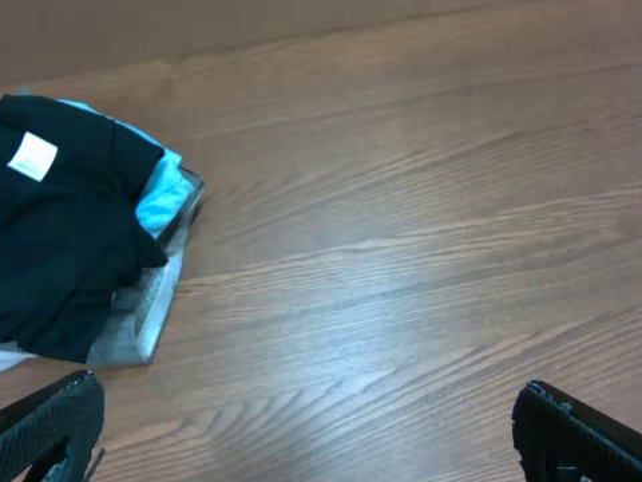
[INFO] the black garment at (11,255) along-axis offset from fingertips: 24.0 cm
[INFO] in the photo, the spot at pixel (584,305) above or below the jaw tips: above
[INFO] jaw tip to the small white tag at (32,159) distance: 36.1 cm
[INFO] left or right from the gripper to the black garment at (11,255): left
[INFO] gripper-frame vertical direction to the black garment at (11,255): down
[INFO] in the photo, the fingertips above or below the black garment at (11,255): below
